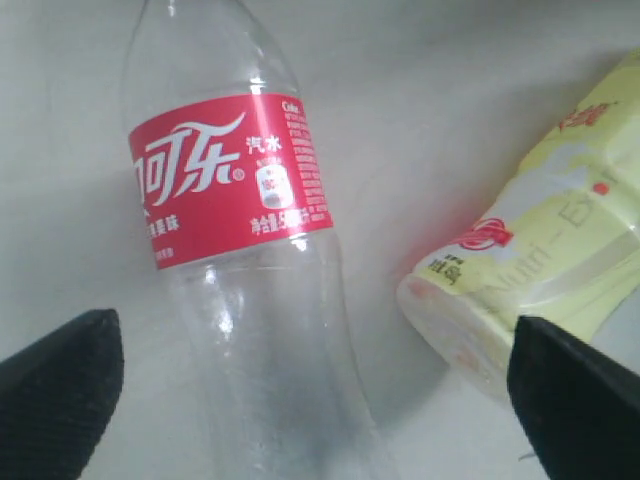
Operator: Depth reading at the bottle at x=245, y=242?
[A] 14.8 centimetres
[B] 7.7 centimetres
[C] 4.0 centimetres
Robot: [A] 14.8 centimetres
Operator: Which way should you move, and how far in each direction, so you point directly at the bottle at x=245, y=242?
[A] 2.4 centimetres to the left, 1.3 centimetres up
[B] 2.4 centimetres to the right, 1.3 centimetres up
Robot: [A] 2.4 centimetres to the left, 1.3 centimetres up
